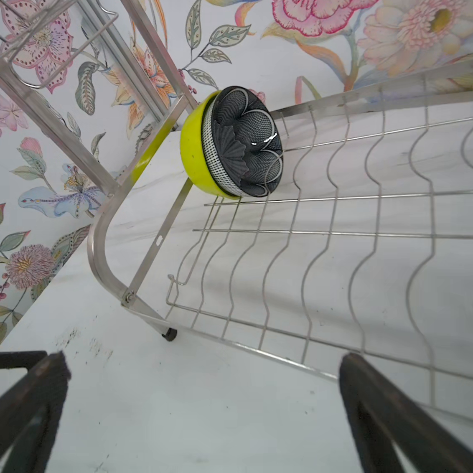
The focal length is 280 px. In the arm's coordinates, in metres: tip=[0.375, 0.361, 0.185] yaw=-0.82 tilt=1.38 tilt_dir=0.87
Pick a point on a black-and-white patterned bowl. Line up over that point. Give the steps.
Black-and-white patterned bowl: pixel (246, 145)
Spot straight below the gripper: (325, 468)
Error right in the picture ~ 0.020 m, after correcting for the viewing angle (in raw pixels, the point is left of the landing spot)
Error up in the picture ~ 0.274 m
Picture right, in the arm's axes = (cos(yaw), sin(yaw)) = (cos(-0.82), sin(-0.82)) = (0.682, -0.731)
Picture up, in the arm's axes = (-sin(yaw), cos(yaw)) = (0.731, 0.682)
Move = error right * picture right + error up * picture up = 0.020 * (0.682, -0.731) + 0.274 * (0.731, 0.682) = (0.214, 0.172) m
Target = tip + move = (0.375, 0.361) + (0.214, 0.172) = (0.589, 0.533) m
Distance to move = sqrt(0.214**2 + 0.172**2) = 0.275 m
Lined up before the move (within 0.02 m)? 0.275 >= 0.02, so no
